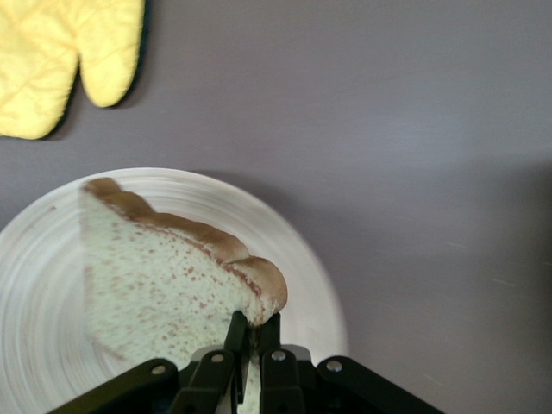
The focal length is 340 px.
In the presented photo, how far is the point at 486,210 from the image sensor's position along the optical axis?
0.942 ft

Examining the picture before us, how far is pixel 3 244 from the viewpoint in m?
0.254

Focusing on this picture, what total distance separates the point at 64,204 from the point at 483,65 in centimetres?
35.7

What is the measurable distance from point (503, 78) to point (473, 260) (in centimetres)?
15.7

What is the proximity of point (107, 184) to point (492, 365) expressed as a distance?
0.346 metres

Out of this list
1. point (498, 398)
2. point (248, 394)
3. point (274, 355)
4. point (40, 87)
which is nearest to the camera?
point (274, 355)

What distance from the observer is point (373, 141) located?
0.933 ft

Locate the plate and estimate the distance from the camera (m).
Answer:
(293, 260), 0.272 m

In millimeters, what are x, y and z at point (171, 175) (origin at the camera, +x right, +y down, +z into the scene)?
(-83, -26, 260)

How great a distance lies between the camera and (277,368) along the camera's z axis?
0.110 metres

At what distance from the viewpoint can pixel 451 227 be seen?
28.9 centimetres

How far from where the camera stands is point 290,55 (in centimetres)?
27.9

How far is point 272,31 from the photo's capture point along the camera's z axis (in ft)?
0.912

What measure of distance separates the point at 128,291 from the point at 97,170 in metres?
0.158

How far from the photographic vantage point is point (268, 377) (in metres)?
0.104

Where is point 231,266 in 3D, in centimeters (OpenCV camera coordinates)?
(-2.1, 2.6, 14.9)

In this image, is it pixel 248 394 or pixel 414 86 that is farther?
pixel 414 86

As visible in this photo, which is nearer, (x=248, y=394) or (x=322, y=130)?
(x=248, y=394)

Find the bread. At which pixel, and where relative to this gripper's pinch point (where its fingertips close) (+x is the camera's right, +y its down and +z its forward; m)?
(165, 276), offset (-0.045, -0.026, 0.000)
